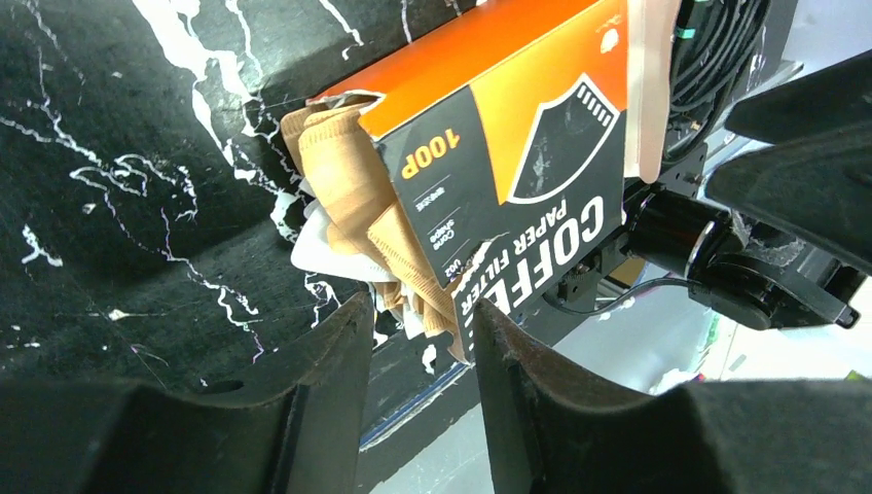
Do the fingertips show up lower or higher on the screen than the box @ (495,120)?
Lower
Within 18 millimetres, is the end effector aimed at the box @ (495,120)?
No
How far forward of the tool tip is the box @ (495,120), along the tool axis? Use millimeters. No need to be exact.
61 millimetres
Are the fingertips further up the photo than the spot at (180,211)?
No
